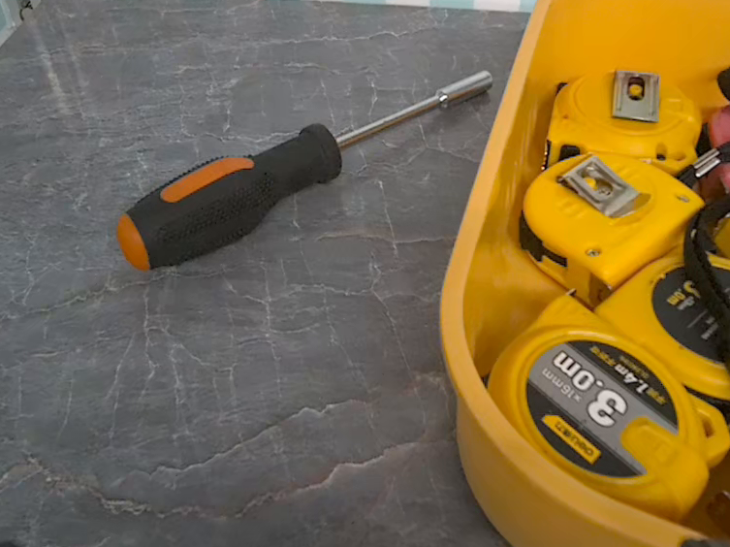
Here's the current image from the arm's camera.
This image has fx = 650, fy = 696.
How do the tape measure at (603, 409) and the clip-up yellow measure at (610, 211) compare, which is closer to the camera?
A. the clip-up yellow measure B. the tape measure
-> B
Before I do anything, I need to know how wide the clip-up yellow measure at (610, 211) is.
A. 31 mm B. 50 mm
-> B
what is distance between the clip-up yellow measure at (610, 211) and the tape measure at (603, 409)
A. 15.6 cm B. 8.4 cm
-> B
